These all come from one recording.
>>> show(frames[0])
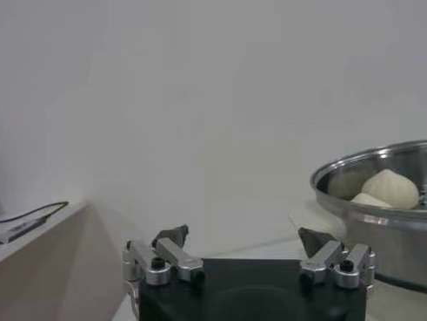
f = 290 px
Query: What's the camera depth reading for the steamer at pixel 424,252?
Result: about 22.1 cm
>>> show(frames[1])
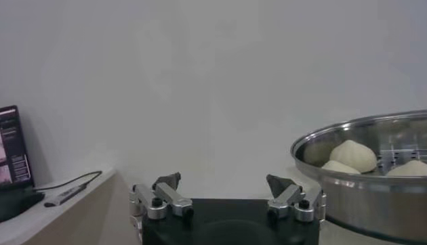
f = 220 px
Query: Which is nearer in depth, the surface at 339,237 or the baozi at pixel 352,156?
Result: the surface at 339,237
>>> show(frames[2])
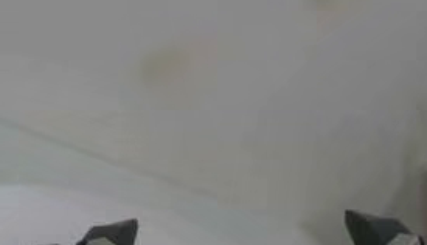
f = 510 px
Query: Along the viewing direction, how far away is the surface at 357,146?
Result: about 73.2 cm
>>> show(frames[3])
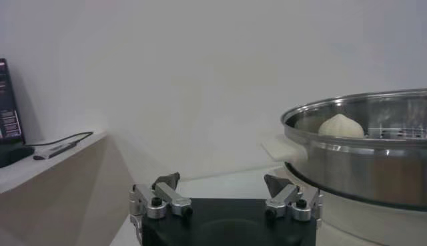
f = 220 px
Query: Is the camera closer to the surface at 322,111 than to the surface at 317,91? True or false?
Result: true
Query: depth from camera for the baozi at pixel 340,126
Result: about 40.6 cm
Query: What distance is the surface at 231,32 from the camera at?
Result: about 61.1 cm
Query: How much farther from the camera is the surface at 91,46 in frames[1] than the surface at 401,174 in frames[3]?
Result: 43.0 cm
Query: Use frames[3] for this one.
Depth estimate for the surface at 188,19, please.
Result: about 60.5 cm
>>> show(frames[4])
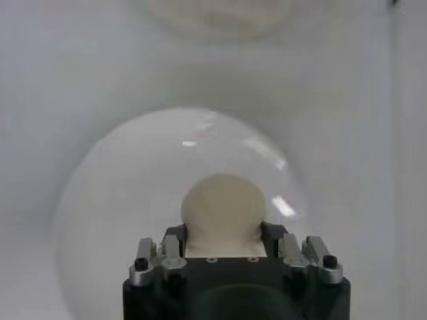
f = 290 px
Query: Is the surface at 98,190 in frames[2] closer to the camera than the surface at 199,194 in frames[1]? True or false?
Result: true
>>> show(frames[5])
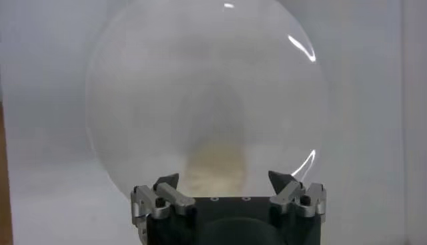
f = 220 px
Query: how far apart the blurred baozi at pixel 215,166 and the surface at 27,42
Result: about 26.2 cm
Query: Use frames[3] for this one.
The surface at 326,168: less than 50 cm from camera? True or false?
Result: true
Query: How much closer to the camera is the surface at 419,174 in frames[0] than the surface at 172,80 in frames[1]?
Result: 22.9 cm
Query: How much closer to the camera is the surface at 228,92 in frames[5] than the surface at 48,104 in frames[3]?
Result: 36.4 cm
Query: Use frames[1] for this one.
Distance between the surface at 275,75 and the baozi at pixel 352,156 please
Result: about 31.5 cm
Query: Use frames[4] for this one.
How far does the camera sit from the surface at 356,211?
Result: about 44.4 cm
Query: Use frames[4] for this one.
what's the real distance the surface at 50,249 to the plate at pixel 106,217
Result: about 7.2 cm
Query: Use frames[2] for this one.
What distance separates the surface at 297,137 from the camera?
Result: about 71.8 cm
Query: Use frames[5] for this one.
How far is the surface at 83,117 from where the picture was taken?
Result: about 25.8 cm
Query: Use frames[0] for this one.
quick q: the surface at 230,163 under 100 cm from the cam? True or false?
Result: true
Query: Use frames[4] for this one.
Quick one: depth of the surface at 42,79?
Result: about 33.9 cm
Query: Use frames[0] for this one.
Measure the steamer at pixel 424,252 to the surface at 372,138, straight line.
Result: about 46.3 cm
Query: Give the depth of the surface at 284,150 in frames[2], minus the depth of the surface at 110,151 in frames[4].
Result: 38.5 cm
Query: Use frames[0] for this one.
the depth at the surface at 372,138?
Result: about 62.4 cm
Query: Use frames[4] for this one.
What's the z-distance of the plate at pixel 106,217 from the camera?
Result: about 33.9 cm
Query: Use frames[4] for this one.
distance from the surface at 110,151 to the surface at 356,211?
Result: about 37.3 cm
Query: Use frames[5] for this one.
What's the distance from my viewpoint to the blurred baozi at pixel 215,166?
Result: about 29.8 cm
